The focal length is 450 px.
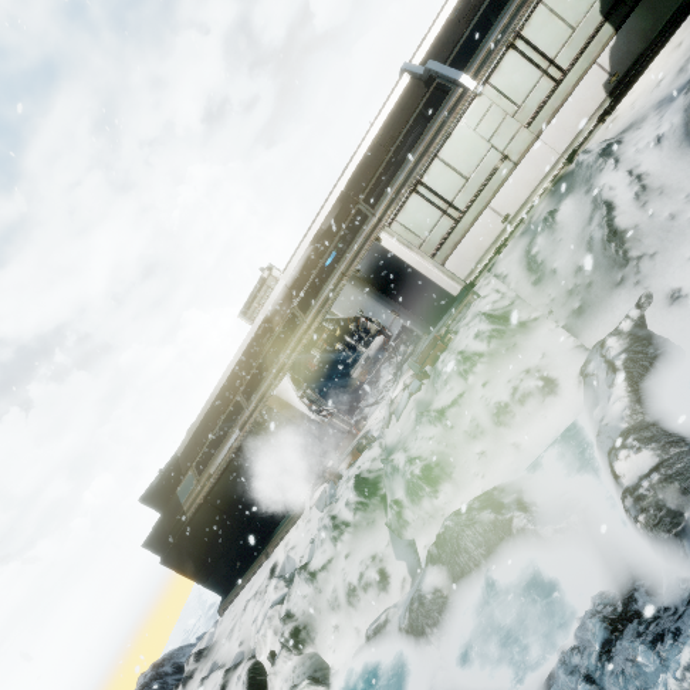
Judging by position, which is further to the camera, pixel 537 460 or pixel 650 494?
pixel 537 460

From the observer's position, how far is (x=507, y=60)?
35.2ft

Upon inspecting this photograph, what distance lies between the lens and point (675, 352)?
6.23m

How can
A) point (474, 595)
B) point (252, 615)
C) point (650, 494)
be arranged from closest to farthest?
point (650, 494)
point (474, 595)
point (252, 615)

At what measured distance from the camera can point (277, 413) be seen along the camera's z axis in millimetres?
14220

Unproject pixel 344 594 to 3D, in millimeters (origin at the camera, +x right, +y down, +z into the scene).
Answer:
(-21, 5361, 9417)

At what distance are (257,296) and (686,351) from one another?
601 inches

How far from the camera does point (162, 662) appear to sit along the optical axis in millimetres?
18632

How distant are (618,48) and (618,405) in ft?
28.8

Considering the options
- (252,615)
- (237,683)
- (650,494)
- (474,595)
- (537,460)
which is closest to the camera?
(650,494)

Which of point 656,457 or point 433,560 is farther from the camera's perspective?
point 433,560

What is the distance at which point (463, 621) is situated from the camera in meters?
6.73

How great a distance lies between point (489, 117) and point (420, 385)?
6.59 m

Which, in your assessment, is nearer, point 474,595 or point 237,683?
point 474,595

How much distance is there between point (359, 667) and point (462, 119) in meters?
12.1

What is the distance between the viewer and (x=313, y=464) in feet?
47.5

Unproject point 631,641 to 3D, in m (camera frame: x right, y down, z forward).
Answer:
(2.59, 2.69, 3.98)

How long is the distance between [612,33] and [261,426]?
523 inches

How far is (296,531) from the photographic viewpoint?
45.5 feet

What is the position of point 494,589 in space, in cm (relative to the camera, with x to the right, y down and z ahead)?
(225, 370, 663)

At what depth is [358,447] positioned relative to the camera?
40.5 ft

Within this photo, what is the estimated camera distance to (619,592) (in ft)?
15.6

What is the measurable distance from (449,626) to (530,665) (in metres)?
1.58
